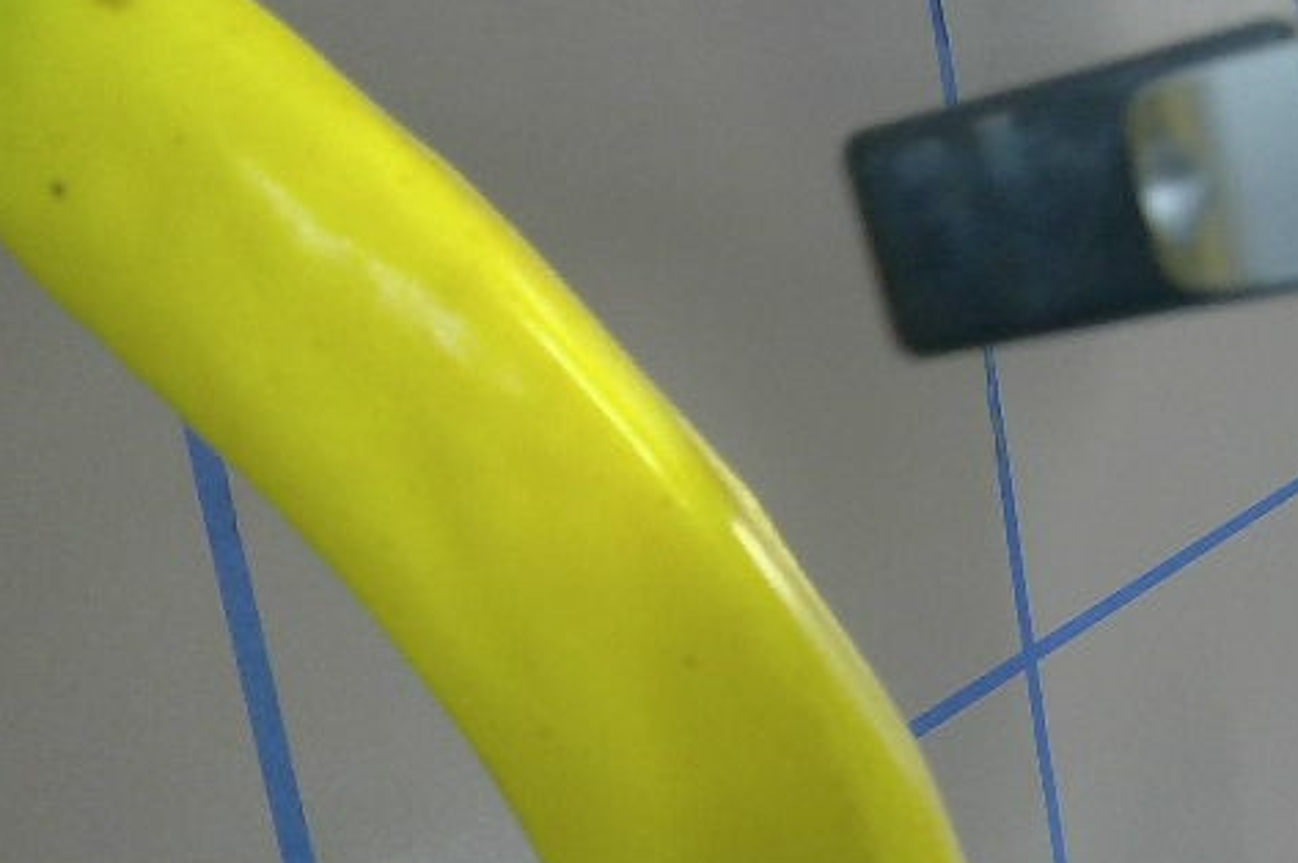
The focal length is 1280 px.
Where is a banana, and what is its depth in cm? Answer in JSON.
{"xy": [719, 787], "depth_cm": 11.5}
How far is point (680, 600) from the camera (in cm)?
11.4
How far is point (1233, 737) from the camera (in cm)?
82.2
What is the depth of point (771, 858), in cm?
11.5
